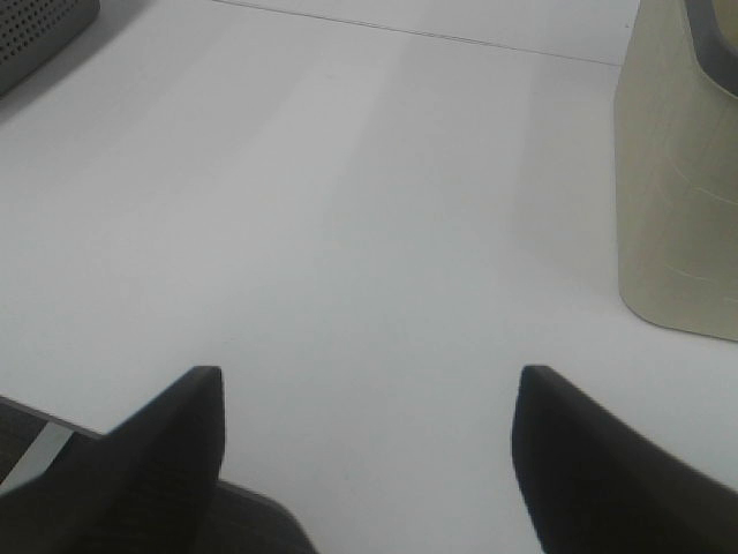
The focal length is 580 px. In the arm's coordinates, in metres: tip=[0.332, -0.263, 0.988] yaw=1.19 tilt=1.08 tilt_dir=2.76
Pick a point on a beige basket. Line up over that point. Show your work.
Beige basket: pixel (680, 196)
Spot straight below the gripper: below the image
Error right in the image: about 0.192 m
Error up in the image: about 0.196 m
Image right, in the arm's axes = (cos(yaw), sin(yaw)) = (cos(1.19), sin(1.19)) = (0.372, 0.928)
Image up, in the arm's axes = (-sin(yaw), cos(yaw)) = (-0.928, 0.372)
Move = error right * image right + error up * image up = 0.192 * (0.372, 0.928) + 0.196 * (-0.928, 0.372) = (-0.110, 0.251) m
Goal = tip + move = (0.332, -0.263) + (-0.110, 0.251) = (0.222, -0.012) m
Distance to move = sqrt((-0.110)^2 + 0.251^2) = 0.274 m
Already lined up (within 0.02 m)? 0.274 >= 0.02, so no
